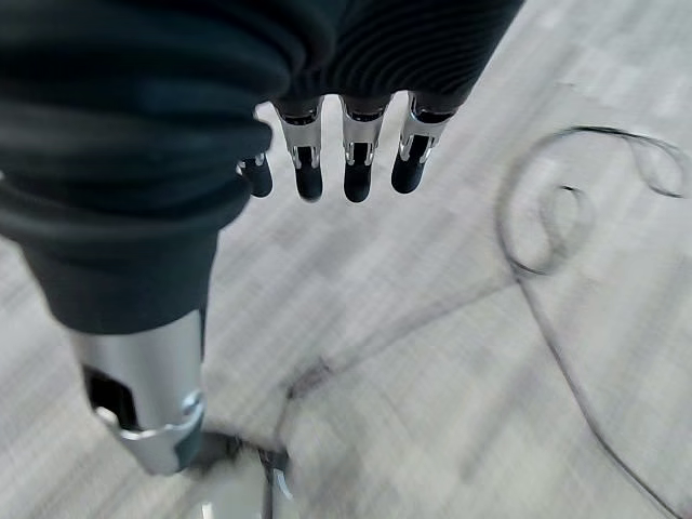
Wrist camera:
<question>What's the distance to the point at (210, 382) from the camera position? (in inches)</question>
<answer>20.9 inches</answer>
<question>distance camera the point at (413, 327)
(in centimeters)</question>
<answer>53.7 centimeters</answer>
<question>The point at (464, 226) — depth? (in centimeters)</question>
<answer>58.0 centimeters</answer>
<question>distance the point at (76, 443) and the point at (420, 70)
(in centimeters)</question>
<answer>67.0 centimeters</answer>
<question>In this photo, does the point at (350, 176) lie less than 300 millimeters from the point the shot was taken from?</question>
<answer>yes</answer>
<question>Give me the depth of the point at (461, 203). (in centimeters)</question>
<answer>59.3 centimeters</answer>
